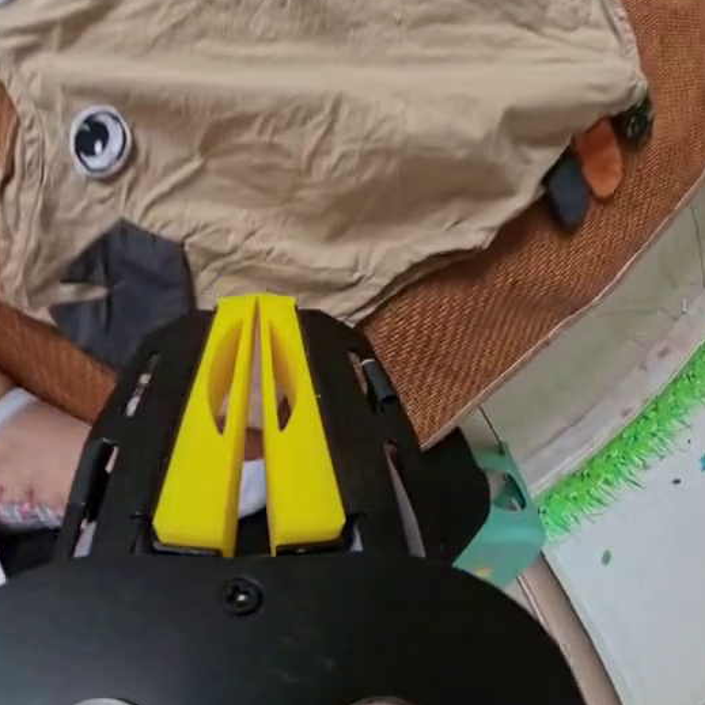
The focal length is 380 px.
Give me the depth of pixel (99, 116).
Answer:
Roughly 18.8 centimeters
Give me the depth of pixel (88, 200).
Answer:
Roughly 21.3 centimeters
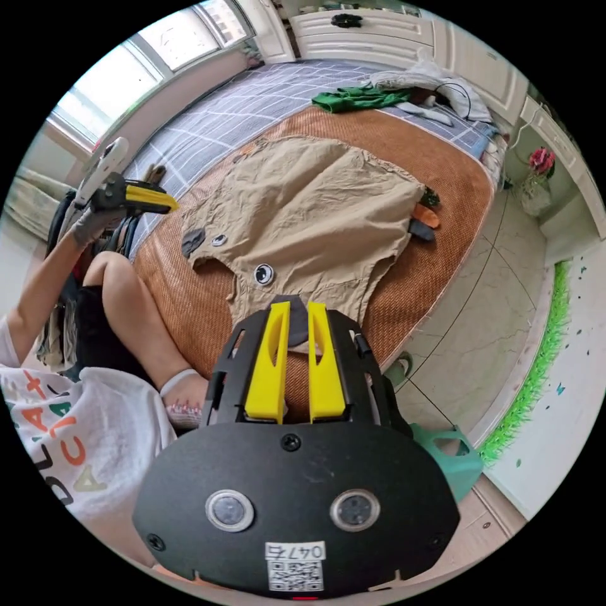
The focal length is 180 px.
Give me the depth of pixel (153, 329).
Answer:
Roughly 38.3 centimeters
Give me the depth of pixel (291, 233).
Answer:
Roughly 38.0 centimeters
